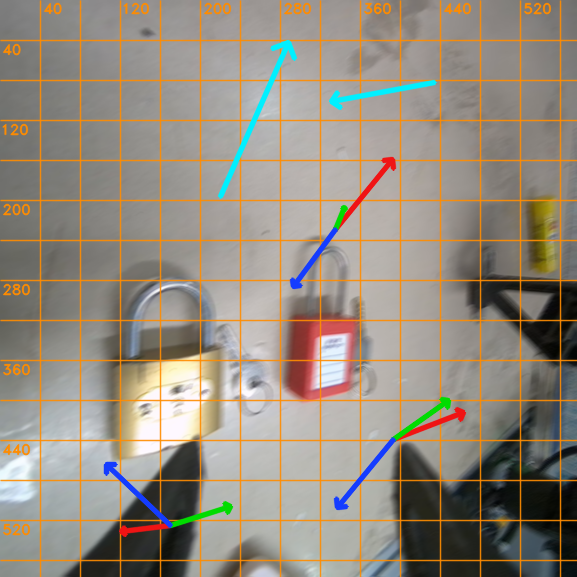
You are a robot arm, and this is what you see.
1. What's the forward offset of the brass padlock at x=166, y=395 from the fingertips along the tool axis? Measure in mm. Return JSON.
{"value_mm": 45}
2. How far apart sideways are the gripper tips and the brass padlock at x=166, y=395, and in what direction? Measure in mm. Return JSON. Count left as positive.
{"left_mm": 56}
